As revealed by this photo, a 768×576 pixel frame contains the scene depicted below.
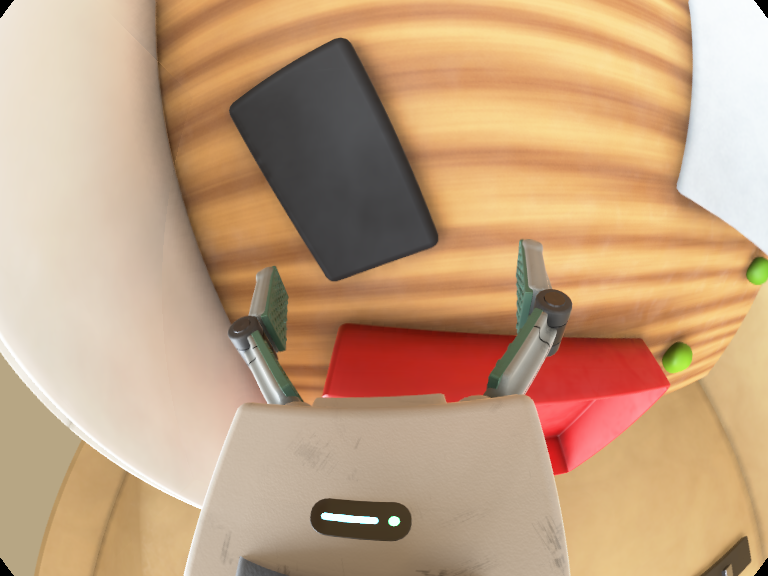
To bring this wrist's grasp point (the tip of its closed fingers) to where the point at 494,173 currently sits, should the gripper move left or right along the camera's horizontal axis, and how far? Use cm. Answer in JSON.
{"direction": "right", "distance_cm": 7.6}

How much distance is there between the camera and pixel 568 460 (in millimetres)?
379

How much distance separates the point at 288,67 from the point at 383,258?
6.20 inches

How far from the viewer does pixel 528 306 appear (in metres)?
0.108

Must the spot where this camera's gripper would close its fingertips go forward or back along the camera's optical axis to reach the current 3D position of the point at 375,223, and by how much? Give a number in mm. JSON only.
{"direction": "forward", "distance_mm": 43}

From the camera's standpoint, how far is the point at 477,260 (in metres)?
0.233

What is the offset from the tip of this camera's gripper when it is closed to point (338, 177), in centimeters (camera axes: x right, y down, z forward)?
(-3.8, -6.5, 2.4)

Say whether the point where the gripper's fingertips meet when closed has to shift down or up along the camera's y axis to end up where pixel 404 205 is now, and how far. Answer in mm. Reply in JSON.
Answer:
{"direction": "up", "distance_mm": 47}

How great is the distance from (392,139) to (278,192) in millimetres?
90

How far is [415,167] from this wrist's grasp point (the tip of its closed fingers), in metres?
0.085

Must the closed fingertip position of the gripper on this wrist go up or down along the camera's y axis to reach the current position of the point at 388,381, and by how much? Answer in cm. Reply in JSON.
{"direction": "down", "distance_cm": 8.8}

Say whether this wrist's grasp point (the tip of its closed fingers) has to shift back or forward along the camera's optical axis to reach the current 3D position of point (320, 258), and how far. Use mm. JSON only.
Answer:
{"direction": "forward", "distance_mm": 63}

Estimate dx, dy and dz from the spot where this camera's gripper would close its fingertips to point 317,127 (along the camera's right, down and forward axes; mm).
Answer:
(-50, -94, 4)

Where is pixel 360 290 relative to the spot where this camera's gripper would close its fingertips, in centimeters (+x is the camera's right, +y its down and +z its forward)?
(-2.8, 1.3, 10.1)

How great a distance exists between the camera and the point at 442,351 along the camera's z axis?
25.6cm

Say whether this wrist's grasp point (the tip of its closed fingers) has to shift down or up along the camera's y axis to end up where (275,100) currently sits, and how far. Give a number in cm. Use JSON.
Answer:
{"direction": "up", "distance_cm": 11.4}

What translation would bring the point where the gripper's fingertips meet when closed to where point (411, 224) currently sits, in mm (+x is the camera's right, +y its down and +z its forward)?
(13, -35, 42)

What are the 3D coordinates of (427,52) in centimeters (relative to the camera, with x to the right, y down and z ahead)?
(2.9, -15.7, 14.1)

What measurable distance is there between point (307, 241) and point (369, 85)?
12.4 cm

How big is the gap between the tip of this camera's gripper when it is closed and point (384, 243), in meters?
0.057
